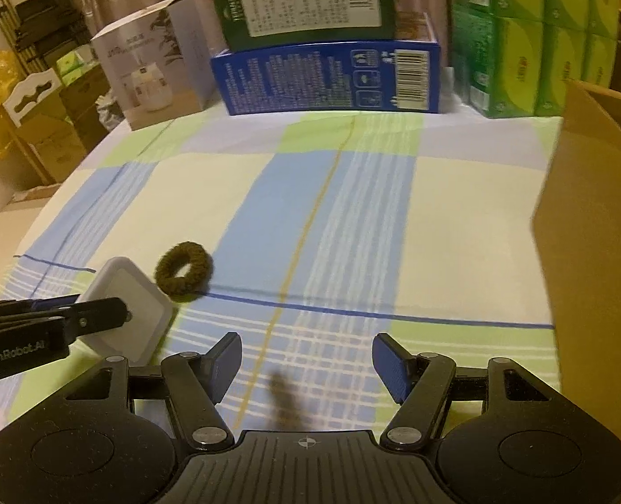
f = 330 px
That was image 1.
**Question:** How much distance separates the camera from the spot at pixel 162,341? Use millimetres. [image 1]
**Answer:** 216

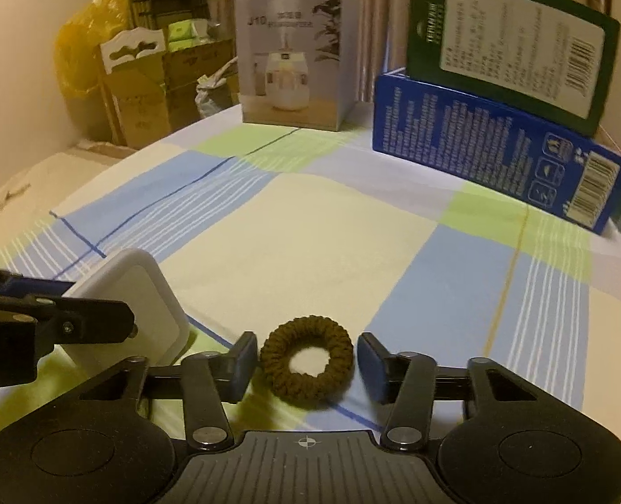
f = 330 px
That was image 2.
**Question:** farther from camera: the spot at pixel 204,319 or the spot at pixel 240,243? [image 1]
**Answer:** spot at pixel 240,243

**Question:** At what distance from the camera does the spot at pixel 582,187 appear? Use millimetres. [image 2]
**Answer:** 239

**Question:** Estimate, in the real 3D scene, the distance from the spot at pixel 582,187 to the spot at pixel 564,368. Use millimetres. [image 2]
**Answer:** 195

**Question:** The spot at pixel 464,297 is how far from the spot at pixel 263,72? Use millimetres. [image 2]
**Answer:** 346

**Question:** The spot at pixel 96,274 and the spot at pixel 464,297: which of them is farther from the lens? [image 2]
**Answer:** spot at pixel 464,297

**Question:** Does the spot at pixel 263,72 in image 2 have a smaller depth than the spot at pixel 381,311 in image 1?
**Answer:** nope

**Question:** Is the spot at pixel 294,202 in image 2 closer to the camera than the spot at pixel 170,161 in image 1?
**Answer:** yep

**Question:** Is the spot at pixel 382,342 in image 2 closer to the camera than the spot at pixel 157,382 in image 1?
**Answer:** nope

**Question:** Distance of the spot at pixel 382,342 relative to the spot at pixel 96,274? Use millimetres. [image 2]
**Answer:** 149

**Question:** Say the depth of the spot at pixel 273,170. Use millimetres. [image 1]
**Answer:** 322

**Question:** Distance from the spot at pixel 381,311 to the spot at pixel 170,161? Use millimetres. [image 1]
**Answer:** 309

